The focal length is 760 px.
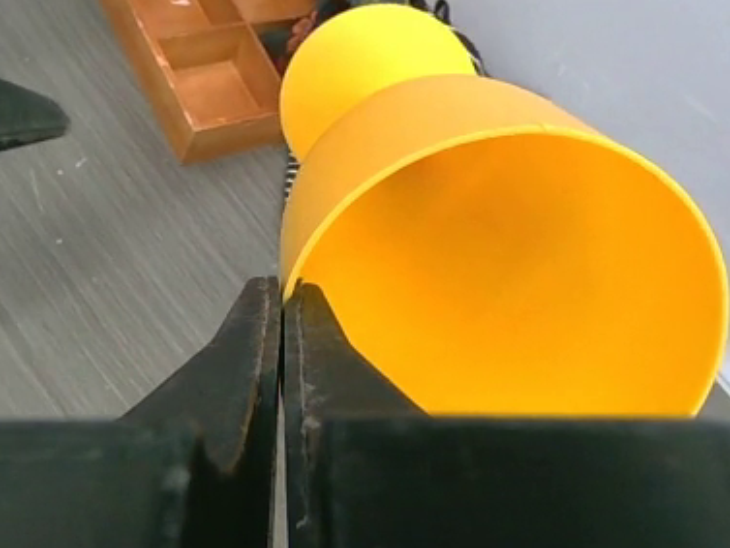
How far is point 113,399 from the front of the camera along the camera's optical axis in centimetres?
47.4

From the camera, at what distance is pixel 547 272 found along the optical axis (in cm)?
18.2

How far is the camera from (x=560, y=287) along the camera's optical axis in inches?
7.09

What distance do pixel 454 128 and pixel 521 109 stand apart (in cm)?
1.6

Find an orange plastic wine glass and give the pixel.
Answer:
(496, 248)

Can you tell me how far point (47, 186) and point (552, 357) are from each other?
43.8 cm

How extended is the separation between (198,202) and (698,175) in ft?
1.37

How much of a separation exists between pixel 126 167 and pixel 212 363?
0.49 metres

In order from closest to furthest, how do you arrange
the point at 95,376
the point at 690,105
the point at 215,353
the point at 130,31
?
1. the point at 215,353
2. the point at 95,376
3. the point at 130,31
4. the point at 690,105

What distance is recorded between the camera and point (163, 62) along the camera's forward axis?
545mm

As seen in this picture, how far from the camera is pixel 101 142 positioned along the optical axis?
0.55 m

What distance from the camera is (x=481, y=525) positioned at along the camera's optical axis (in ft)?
0.11

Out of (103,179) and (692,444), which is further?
(103,179)

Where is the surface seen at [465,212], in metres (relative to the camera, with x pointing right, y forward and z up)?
(0.025, 0.192, 0.016)

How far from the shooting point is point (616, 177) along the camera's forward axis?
159 millimetres

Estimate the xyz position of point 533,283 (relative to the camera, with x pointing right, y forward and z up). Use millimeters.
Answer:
(39, 185, -2)

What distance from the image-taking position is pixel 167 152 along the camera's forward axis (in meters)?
0.57

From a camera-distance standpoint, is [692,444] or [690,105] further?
[690,105]
